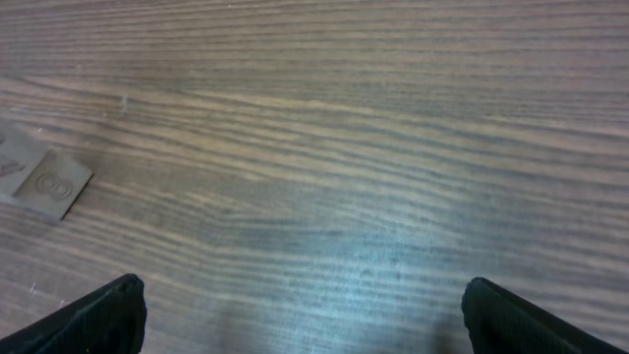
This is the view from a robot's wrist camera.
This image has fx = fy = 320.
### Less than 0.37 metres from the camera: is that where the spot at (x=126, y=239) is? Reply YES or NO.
YES

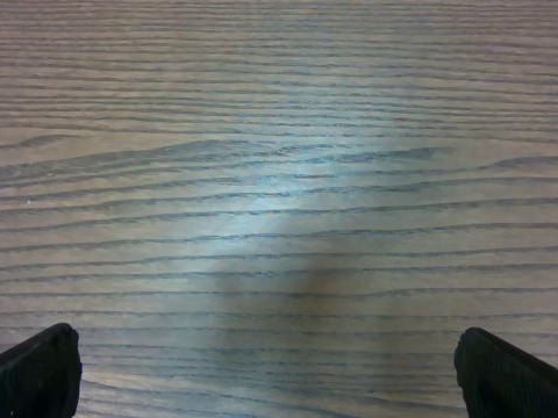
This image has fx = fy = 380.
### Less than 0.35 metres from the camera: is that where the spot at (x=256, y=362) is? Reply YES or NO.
YES

